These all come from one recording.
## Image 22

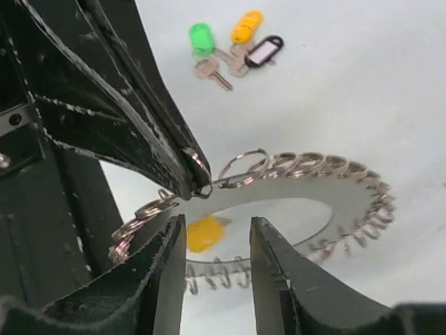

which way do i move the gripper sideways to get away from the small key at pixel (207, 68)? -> right
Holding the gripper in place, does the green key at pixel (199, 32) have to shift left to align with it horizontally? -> no
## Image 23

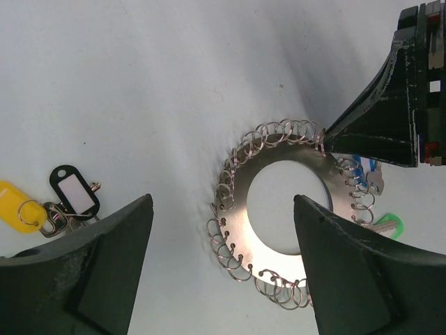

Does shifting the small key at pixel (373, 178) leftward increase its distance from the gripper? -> no
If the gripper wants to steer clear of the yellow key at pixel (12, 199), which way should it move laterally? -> right
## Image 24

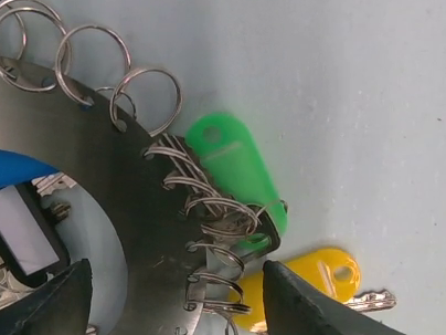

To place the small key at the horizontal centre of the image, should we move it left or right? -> left
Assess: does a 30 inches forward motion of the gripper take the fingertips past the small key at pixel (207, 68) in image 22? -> yes
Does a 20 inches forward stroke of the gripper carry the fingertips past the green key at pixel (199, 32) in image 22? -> yes
